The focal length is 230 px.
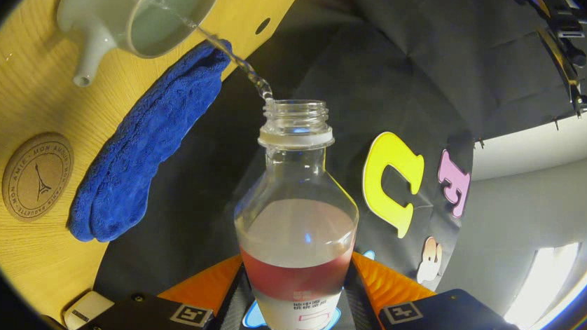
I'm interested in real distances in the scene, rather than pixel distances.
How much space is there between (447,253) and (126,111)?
128.9cm

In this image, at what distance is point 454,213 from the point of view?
90.9 centimetres

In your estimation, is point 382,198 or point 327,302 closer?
point 327,302

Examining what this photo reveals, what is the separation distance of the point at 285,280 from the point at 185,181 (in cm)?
38.9

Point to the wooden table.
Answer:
(12, 86)

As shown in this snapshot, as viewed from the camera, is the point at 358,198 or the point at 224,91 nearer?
the point at 224,91

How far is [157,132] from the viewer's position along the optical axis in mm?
245

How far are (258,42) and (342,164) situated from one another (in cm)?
43.0

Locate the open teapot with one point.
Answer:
[139,1]

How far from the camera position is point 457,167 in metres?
0.889

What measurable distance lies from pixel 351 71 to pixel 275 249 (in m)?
0.675

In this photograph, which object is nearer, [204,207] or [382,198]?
[204,207]

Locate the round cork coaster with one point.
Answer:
[36,174]

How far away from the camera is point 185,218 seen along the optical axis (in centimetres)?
39.5

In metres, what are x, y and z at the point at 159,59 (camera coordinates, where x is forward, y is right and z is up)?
(0.190, -0.150, 0.130)

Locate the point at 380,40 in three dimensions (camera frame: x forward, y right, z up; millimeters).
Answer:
(615, 298, 482)

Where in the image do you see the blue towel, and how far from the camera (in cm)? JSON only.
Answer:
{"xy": [139, 141], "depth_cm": 20.9}

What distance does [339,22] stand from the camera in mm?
550

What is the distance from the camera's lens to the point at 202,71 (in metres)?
0.246

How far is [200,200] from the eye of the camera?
41.4 centimetres

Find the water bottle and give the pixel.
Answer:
(298,225)

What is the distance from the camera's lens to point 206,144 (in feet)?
1.444
